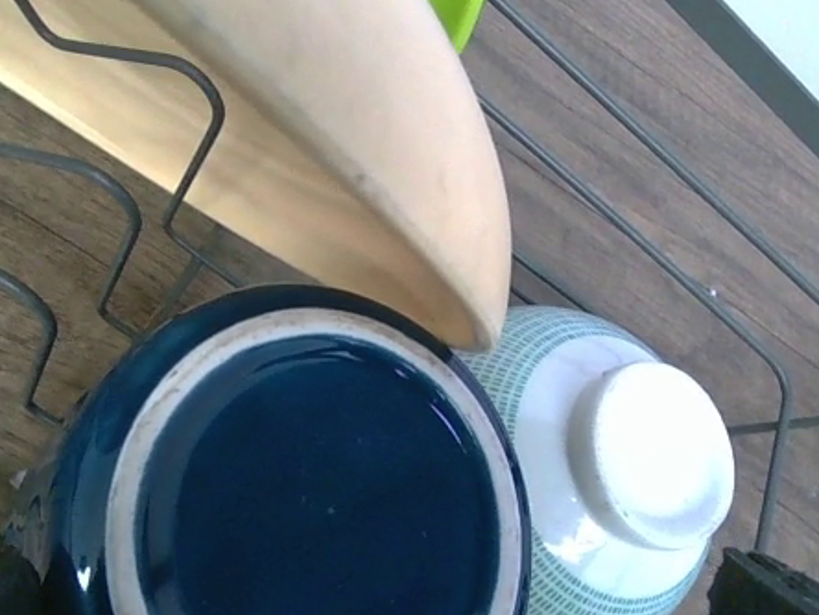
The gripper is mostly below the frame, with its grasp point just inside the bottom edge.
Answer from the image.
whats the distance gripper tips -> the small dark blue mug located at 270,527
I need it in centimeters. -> 1.9cm
